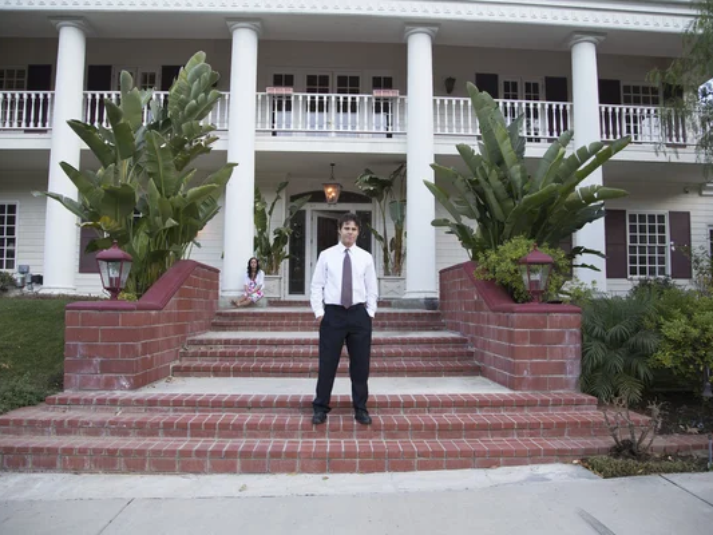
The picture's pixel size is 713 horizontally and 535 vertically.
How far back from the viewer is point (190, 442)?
4.45 meters

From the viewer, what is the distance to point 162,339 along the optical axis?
606cm

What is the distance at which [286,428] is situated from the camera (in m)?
4.62

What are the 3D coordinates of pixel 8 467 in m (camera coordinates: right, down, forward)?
(-2.80, 1.61, 4.29)

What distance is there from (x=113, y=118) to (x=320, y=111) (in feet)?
23.8

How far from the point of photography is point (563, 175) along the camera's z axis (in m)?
6.50

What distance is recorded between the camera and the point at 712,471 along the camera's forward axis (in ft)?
13.5

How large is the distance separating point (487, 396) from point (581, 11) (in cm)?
910

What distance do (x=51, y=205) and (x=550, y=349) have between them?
9.50 metres

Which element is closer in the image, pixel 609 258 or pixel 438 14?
pixel 438 14

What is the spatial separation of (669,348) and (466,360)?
7.46 ft

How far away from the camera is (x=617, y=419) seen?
4523 mm

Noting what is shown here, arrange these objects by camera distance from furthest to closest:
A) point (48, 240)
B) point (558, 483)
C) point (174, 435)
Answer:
point (48, 240) > point (174, 435) > point (558, 483)

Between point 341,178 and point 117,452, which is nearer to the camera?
point 117,452

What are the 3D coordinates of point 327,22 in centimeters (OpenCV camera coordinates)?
(-59, -493, 1065)

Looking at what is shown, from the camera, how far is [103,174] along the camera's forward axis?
244 inches

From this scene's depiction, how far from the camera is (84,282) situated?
12.9 m

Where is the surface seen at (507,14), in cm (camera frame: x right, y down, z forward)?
(303, -507, 1058)

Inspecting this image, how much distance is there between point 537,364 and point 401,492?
7.60 feet

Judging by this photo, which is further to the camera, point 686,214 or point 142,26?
point 686,214

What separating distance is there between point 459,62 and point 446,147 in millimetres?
3559

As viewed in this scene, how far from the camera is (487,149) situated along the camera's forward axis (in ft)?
22.1

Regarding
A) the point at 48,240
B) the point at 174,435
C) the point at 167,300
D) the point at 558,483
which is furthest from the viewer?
the point at 48,240
